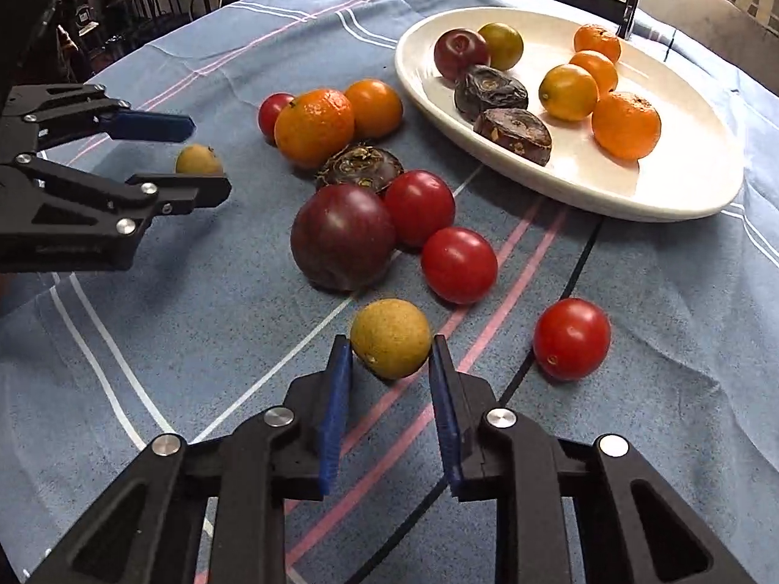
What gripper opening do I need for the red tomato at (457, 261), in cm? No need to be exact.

Just about 3 cm.

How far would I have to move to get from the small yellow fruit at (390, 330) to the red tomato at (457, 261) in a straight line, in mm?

Close to 40 mm.

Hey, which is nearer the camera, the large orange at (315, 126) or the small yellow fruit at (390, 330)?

The small yellow fruit sits closer.

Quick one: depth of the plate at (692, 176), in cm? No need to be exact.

Roughly 18 cm.

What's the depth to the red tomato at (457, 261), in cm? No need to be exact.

Its depth is about 14 cm.

